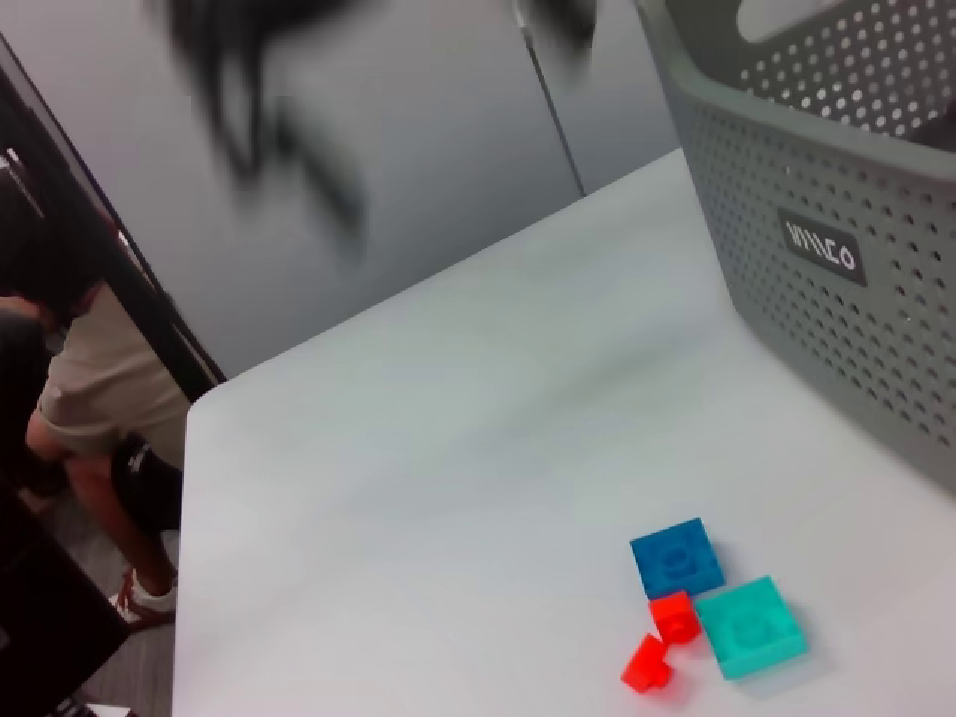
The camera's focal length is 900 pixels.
the teal block at 749,623 span across = 31 mm
width (the red block at 675,619) = 15 mm
breadth of the blue block at 675,559 = 31 mm
